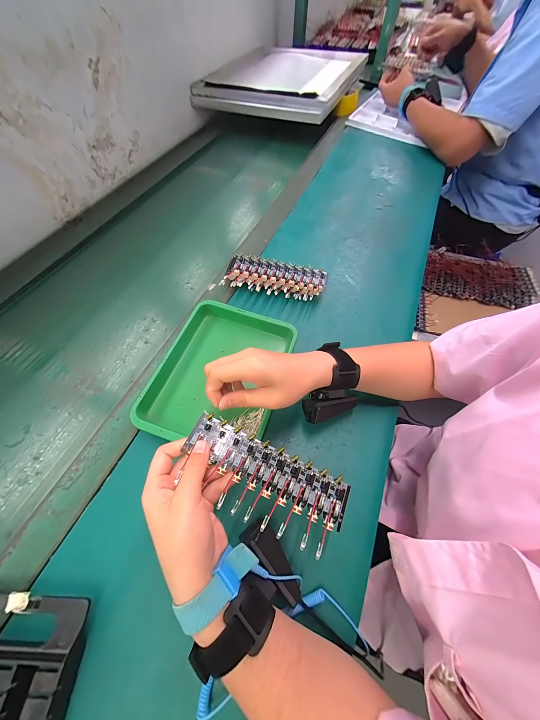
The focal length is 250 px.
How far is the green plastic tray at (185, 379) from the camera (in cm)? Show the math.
Opposite edges: (137, 428), (273, 319)
True span ≈ 24.7 cm
Span in pixels = √((273 − 137)² + (428 − 319)²) = 174 px
Depth = focal length × true span / span in pixels = 250 × 24.7 / 174 = 35.5 cm
